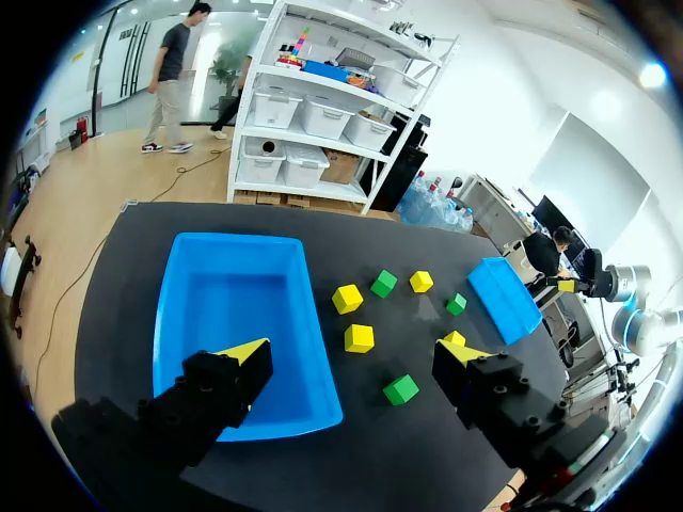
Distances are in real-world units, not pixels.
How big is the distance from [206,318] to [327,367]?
0.17 metres

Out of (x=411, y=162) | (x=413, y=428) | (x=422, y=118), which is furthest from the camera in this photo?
(x=411, y=162)

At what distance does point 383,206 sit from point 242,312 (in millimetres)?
1886

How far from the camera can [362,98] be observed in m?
1.47

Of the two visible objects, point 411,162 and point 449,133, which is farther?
point 449,133

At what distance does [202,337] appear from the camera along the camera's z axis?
216 millimetres

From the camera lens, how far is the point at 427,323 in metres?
0.38

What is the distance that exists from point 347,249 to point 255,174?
1.22 meters

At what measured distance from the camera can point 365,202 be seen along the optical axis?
180.2 centimetres

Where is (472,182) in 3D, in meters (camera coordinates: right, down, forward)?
(1.633, -1.061, 2.613)

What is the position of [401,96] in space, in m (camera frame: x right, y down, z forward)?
(0.329, -1.087, 1.168)

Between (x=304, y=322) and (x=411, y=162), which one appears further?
(x=411, y=162)

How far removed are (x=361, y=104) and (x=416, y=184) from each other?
0.86 metres

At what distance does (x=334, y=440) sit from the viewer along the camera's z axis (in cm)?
20.0

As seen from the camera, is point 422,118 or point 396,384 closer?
point 396,384

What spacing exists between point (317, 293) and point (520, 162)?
12.445ft

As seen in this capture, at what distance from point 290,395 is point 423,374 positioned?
202 millimetres

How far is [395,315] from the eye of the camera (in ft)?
1.20

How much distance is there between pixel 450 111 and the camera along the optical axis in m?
1.82

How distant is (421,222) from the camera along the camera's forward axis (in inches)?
74.51

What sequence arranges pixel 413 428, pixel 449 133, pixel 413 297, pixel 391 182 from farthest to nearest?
pixel 449 133, pixel 391 182, pixel 413 297, pixel 413 428

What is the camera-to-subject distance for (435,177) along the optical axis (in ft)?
8.15

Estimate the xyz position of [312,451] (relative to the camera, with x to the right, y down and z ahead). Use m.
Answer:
(-0.044, 0.213, 0.181)
